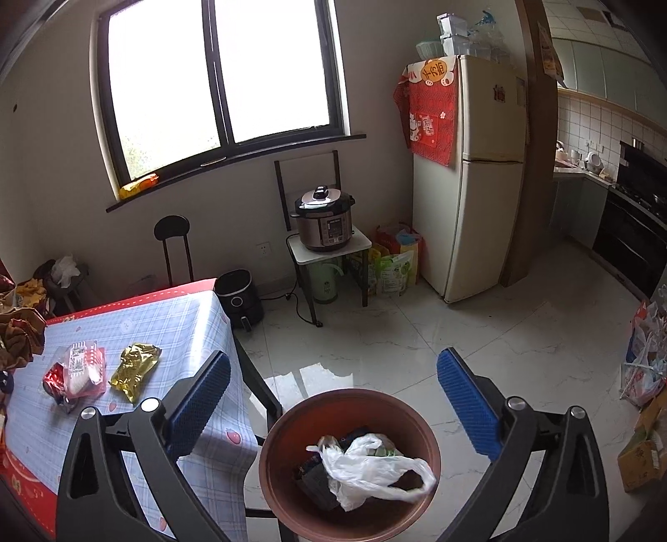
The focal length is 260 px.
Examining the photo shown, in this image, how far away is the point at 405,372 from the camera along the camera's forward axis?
1130 mm

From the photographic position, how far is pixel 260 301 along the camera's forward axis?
4.965ft

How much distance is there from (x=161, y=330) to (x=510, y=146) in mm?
1561

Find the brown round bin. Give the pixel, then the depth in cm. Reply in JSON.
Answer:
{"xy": [284, 421], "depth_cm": 34.4}

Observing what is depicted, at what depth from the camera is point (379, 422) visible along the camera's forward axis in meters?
0.38

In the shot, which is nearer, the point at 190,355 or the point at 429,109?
the point at 190,355

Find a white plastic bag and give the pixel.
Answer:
[367, 463]

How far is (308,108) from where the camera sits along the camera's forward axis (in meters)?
1.30

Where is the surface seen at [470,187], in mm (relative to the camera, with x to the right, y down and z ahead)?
(631, -408, 997)

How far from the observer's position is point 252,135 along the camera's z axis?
1.28 meters

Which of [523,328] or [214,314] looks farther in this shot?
[523,328]

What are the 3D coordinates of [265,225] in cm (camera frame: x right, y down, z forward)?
(-39.0, -30.6, 145.9)

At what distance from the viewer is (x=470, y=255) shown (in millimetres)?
1241

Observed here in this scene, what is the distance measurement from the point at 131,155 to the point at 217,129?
556mm

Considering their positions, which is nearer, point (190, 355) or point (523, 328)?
point (190, 355)

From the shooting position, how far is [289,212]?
57.24 inches

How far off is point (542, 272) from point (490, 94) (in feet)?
4.82

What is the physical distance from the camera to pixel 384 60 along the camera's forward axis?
105.2 cm

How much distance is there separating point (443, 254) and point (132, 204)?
178.4cm
